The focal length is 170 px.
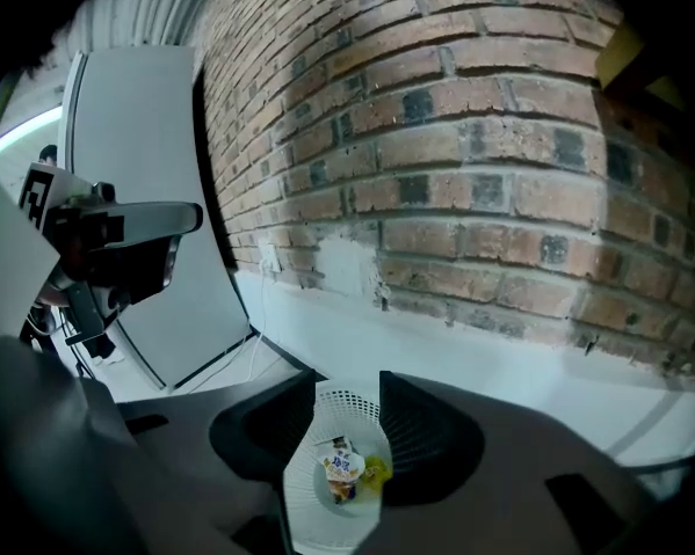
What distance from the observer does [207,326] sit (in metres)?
0.622

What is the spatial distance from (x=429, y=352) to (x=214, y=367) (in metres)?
0.855

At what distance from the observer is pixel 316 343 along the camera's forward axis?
1.542 ft

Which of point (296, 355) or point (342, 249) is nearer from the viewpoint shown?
point (342, 249)

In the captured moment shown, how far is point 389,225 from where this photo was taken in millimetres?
263

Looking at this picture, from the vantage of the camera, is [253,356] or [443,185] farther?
[253,356]

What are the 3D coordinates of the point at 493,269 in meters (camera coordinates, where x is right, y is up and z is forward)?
(0.195, 0.012, 0.195)

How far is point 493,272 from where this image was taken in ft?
0.645

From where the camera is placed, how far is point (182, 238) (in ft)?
1.690

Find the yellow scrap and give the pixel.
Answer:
(376, 470)

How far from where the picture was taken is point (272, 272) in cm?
55.2

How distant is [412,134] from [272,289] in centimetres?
52.8

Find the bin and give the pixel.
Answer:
(323, 528)

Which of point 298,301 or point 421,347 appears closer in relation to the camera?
point 421,347

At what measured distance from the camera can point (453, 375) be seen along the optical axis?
259mm

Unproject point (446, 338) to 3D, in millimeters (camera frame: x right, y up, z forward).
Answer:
(162, -100, 257)

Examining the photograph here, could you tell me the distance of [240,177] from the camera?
1.514 feet

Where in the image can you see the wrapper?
(342,464)

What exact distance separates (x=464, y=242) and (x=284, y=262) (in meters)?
0.433

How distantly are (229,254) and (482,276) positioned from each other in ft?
3.189
